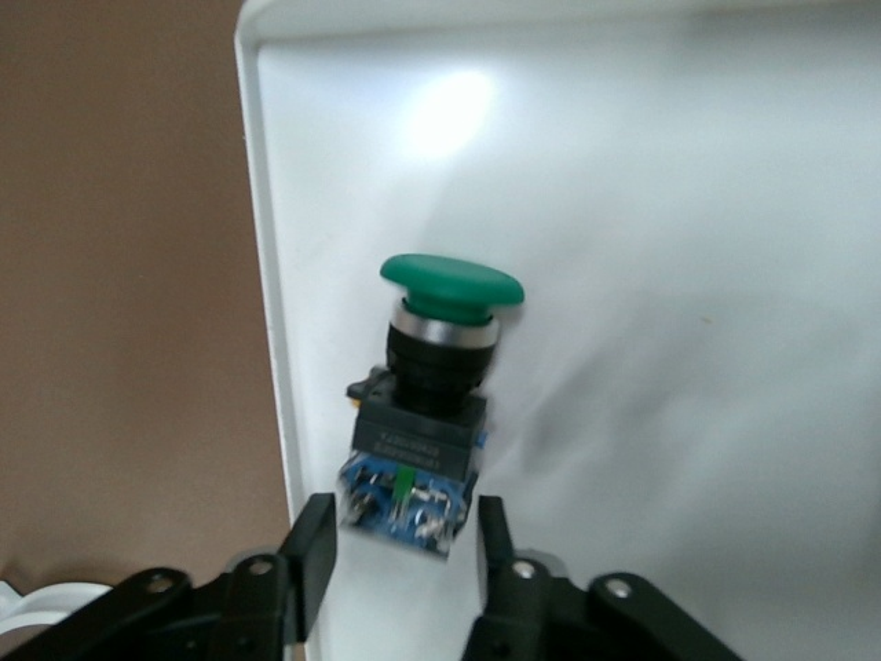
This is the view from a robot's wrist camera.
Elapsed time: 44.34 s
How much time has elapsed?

44.34 seconds

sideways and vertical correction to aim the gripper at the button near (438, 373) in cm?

0.9 right / 5.0 up

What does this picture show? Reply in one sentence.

A green mushroom-head push button switch lies on a white surface with a raised edge, near the open black fingers of a gripper.

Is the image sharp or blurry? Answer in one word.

Blurry

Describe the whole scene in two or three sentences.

A white tray-like surface with a raised rim fills most of the view, with a plain brown surface to its left. A push button with a green cap, a silver collar and a black and blue body lies on the white surface. Two black gripper fingers reach in from the bottom, and a bright patch of light reflects near the top.

